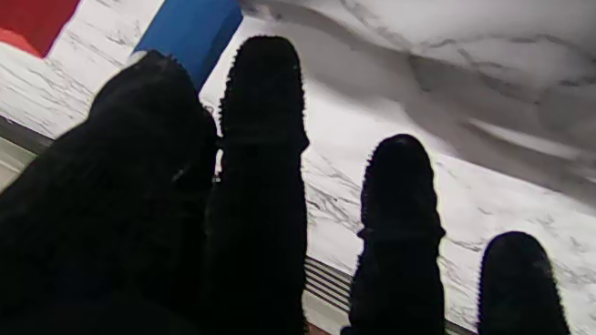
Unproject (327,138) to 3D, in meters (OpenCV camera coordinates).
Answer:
(0.010, -0.011, 0.183)

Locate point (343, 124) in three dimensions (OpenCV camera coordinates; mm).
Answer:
(14, -14, 163)

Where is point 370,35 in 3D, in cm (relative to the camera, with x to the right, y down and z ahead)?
(1.6, -2.9, 11.0)

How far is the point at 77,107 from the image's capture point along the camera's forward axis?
14.19 inches

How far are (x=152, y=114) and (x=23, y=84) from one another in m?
0.344

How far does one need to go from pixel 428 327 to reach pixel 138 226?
0.314 ft

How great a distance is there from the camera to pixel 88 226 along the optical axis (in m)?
0.062

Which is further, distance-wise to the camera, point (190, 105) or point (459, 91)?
point (459, 91)

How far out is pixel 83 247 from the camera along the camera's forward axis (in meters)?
0.060

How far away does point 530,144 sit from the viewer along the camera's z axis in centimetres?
12.6

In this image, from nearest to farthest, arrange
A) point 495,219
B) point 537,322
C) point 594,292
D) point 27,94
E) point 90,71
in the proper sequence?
1. point 537,322
2. point 495,219
3. point 594,292
4. point 90,71
5. point 27,94

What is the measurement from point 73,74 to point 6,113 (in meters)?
0.426

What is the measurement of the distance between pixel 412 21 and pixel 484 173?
6.7cm

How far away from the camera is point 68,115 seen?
1.327ft

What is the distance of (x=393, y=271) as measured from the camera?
139 millimetres

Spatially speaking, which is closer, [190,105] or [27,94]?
[190,105]

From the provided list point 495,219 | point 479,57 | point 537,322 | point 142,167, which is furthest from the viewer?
point 495,219

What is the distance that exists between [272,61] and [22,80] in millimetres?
323

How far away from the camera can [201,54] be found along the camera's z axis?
4.55 inches

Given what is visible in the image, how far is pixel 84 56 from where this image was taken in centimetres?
22.2

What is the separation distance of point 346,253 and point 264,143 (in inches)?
12.00

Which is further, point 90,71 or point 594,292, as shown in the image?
point 90,71

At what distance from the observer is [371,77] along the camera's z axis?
12.7cm
